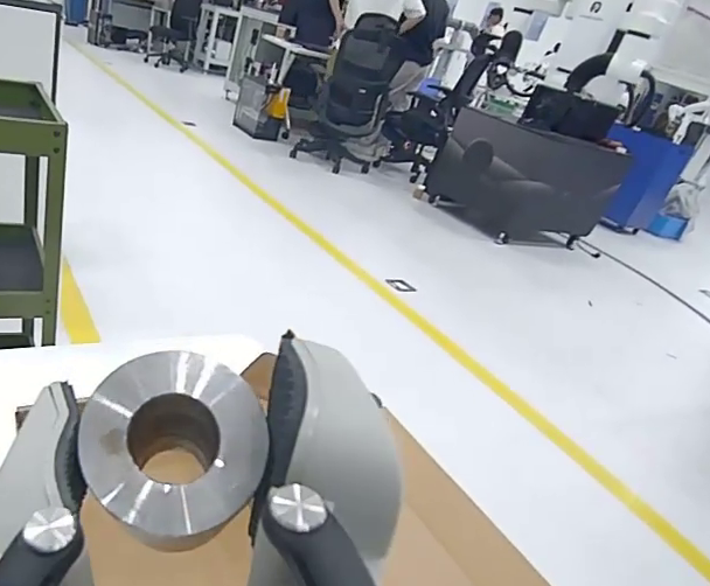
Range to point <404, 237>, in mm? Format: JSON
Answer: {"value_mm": 3222}
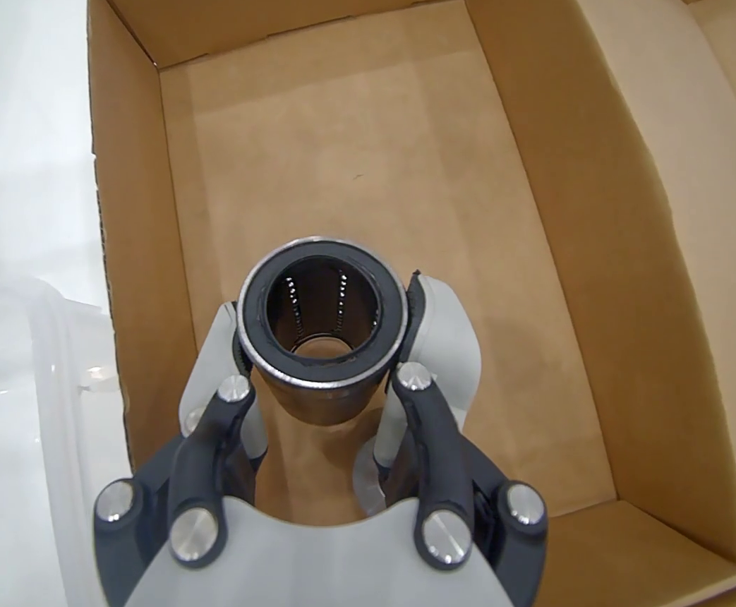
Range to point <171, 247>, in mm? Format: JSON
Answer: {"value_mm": 172}
